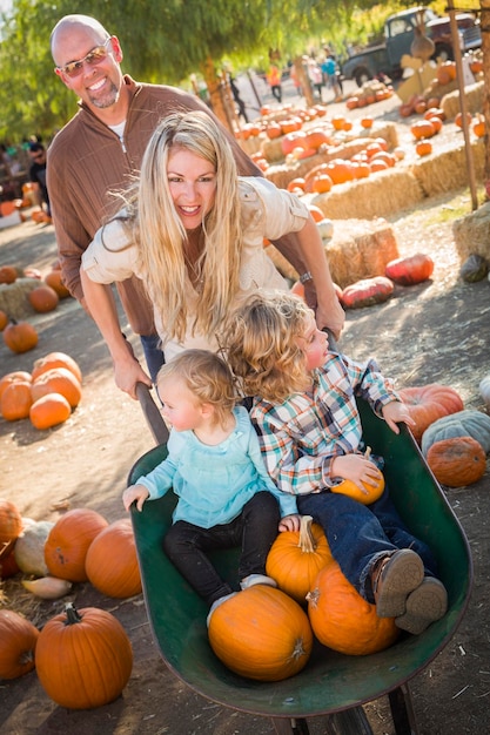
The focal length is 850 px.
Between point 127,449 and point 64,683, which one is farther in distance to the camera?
point 127,449

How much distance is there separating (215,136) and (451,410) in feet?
7.90

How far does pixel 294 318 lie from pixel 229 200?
46cm

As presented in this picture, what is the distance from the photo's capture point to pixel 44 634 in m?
3.42

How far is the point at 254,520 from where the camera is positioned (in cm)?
262

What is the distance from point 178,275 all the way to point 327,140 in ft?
39.2

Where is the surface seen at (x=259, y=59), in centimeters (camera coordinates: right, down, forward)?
(22, -489, 1348)

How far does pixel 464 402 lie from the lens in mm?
4863

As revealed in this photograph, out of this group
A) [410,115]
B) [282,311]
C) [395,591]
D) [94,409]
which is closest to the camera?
[395,591]

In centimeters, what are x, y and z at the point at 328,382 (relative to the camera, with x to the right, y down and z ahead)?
(27, 5, 278)

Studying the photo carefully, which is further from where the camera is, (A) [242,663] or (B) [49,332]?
(B) [49,332]

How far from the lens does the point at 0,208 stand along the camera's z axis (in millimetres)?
26828

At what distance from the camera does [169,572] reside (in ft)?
8.50

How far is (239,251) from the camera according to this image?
9.42ft

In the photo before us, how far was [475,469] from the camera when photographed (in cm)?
402

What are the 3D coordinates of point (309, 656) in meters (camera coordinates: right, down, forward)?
(0.18, 0.81, 2.38)

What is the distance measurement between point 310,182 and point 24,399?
17.8ft

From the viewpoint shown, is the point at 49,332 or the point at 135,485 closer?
the point at 135,485

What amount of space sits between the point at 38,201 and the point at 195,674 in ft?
86.7

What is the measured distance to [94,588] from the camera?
445 centimetres

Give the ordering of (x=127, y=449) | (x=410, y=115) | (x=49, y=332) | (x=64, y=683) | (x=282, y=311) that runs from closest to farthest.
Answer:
(x=282, y=311)
(x=64, y=683)
(x=127, y=449)
(x=49, y=332)
(x=410, y=115)

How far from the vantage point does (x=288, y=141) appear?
15320 mm

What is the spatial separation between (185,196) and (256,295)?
15.8 inches
